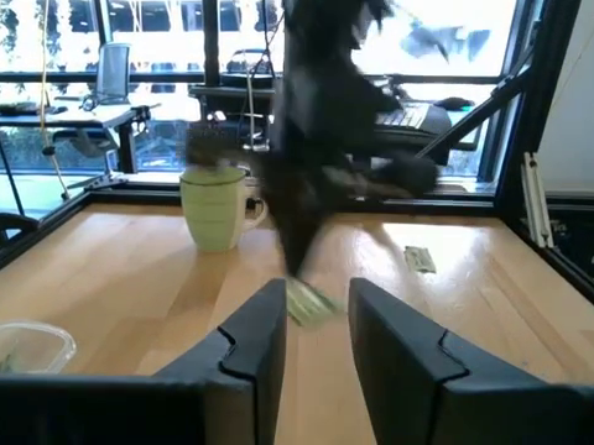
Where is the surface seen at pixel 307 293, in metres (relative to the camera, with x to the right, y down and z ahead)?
(0.011, 0.083, 0.470)

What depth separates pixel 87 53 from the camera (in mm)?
2891

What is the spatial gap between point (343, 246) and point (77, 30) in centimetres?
316.6

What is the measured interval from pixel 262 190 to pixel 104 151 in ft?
8.819

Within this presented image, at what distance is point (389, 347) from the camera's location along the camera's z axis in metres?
0.074

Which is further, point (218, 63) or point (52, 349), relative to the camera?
point (218, 63)

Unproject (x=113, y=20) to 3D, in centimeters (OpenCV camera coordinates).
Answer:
(-134.4, -147.9, 282.7)

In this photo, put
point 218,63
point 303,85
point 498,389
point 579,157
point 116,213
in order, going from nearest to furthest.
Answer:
point 498,389
point 303,85
point 116,213
point 218,63
point 579,157

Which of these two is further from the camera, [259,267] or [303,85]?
[259,267]

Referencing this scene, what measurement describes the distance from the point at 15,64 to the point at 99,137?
3.541 feet

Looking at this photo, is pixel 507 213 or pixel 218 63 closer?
pixel 507 213

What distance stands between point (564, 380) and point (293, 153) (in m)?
0.318

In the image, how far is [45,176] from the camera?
3038mm

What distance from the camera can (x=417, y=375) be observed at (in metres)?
0.063

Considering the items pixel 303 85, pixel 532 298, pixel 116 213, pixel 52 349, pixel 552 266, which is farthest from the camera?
pixel 116 213

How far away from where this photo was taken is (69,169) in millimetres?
2905

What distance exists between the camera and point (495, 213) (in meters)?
0.706

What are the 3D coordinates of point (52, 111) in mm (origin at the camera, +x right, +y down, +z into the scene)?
(-1204, -546, 1882)

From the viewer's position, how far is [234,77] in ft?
3.833

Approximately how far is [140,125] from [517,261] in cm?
208.0

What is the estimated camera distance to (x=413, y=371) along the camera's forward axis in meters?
0.065

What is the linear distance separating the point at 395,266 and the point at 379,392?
1.557 feet

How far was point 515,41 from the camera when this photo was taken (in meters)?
3.023
